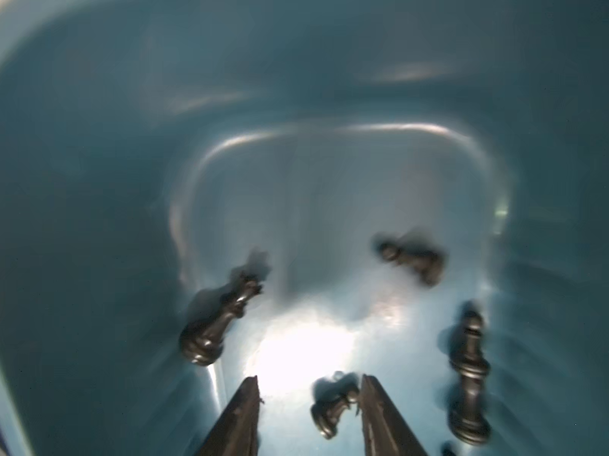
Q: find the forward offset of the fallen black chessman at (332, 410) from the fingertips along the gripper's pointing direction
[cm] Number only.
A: 1.7
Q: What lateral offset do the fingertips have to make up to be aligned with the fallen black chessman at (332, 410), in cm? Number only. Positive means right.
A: +1.3
